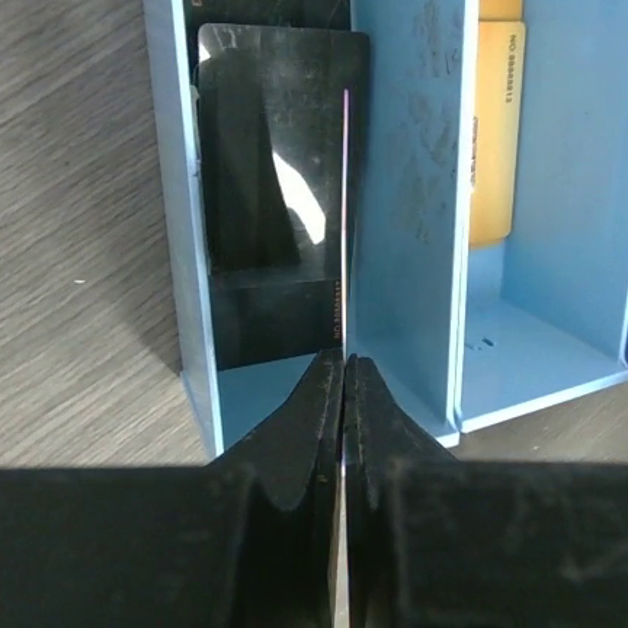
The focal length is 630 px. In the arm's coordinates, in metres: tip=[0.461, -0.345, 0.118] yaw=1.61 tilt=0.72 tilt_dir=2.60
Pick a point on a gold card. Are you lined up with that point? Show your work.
Gold card: at (494, 134)
Going straight down, the gripper lands at: (247, 279)
Error right in the picture ≈ 0.105 m
Error up in the picture ≈ 0.045 m
Picture right, in the arm's axes = (cos(yaw), sin(yaw)) = (cos(1.61), sin(1.61)) = (-0.039, 0.999)
Picture up, in the arm's axes = (-sin(yaw), cos(yaw)) = (-0.999, -0.039)
Move = error right × picture right + error up × picture up = 0.105 × (-0.039, 0.999) + 0.045 × (-0.999, -0.039) = (-0.049, 0.103) m
Goal = tip + move = (0.461, -0.345) + (-0.049, 0.103) = (0.412, -0.242) m
Distance to move = √((-0.049)² + 0.103²) = 0.114 m
Lined up (within 0.02 m)? 0.114 ≥ 0.02, so no
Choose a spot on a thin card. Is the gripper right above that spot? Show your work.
Thin card: at (343, 221)
Going straight down, the gripper lands at: (247, 279)
Error right in the picture ≈ 0.035 m
Error up in the picture ≈ 0.018 m
Picture right, in the arm's axes = (cos(yaw), sin(yaw)) = (cos(1.61), sin(1.61)) = (-0.039, 0.999)
Picture up, in the arm's axes = (-sin(yaw), cos(yaw)) = (-0.999, -0.039)
Move = error right × picture right + error up × picture up = 0.035 × (-0.039, 0.999) + 0.018 × (-0.999, -0.039) = (-0.019, 0.034) m
Goal = tip + move = (0.461, -0.345) + (-0.019, 0.034) = (0.442, -0.311) m
Distance to move = √((-0.019)² + 0.034²) = 0.039 m
Lined up (within 0.02 m)? 0.039 ≥ 0.02, so no
